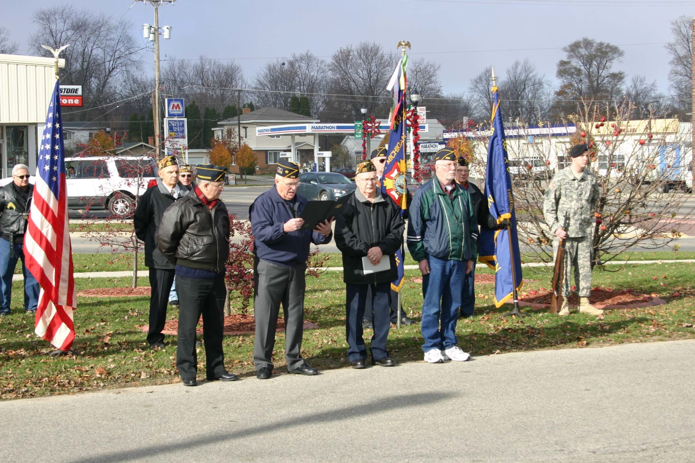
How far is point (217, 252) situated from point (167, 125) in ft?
62.5

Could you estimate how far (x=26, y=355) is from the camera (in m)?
7.67

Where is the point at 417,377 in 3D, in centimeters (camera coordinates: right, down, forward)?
(63, 132, 676)

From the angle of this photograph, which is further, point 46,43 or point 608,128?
point 46,43

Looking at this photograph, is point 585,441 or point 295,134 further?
point 295,134

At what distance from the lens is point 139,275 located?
44.9ft

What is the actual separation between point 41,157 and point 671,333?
23.7 feet

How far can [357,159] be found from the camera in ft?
221

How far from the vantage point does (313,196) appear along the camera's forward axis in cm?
3362

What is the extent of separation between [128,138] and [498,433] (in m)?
77.9

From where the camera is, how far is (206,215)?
6554 millimetres

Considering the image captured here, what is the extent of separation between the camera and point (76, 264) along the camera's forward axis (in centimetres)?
1511

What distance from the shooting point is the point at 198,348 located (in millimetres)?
7921

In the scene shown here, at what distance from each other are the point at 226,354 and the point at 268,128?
61520mm

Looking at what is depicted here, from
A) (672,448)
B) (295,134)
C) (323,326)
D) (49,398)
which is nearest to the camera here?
(672,448)

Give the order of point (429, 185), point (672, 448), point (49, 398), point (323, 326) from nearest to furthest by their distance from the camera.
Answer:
point (672, 448), point (49, 398), point (429, 185), point (323, 326)

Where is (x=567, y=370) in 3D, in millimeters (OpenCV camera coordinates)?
(2057, 1295, 6931)

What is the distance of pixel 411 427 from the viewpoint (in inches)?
211

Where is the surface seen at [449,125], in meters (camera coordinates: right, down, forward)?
(10.22, -10.57, 74.17)

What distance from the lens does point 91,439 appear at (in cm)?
518

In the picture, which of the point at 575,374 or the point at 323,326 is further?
the point at 323,326

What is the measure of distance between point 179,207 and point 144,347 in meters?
2.19

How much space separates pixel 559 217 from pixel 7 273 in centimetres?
710
